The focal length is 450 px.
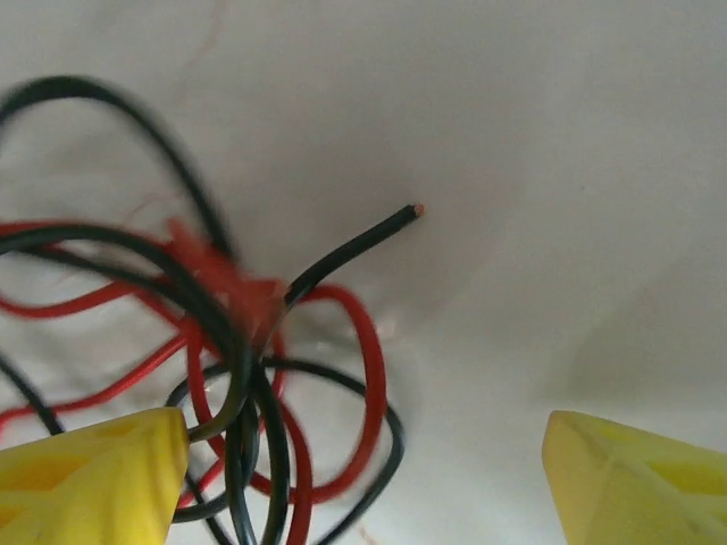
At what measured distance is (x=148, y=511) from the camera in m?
0.079

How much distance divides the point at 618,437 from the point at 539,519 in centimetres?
5.4

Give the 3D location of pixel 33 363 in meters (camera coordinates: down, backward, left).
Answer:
(0.025, -0.120, 0.089)

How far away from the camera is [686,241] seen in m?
0.084

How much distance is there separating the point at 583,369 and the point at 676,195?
40 mm

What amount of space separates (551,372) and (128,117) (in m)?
0.104

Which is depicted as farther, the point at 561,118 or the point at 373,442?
the point at 373,442

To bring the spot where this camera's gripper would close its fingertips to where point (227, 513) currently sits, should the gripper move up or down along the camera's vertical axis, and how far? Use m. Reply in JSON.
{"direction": "down", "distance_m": 0.039}

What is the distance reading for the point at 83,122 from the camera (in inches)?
3.60

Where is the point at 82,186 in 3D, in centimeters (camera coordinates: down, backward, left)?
(-1.9, -9.7, 6.1)

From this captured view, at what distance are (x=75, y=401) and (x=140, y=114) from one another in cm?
8.3

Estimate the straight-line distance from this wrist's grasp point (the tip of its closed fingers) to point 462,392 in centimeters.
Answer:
2.6

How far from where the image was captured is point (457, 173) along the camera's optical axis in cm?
8.5

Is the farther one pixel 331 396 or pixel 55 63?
pixel 331 396

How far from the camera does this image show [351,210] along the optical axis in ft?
0.299

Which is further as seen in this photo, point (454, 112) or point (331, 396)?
point (331, 396)

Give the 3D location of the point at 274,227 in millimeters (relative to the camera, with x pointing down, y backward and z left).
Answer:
(-10, -95, 18)

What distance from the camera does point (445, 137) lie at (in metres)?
0.083

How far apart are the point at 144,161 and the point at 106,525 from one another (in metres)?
0.067

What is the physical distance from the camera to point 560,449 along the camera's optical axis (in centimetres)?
8.8

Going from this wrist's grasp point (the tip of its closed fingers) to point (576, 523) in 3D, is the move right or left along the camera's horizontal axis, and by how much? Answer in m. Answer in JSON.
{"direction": "right", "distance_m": 0.039}

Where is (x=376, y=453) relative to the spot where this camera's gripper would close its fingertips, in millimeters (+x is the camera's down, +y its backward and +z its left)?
(14, -22, -3)

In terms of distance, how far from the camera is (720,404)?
97 millimetres

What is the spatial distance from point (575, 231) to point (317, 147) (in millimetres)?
53

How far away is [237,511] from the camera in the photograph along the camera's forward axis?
10.0 cm
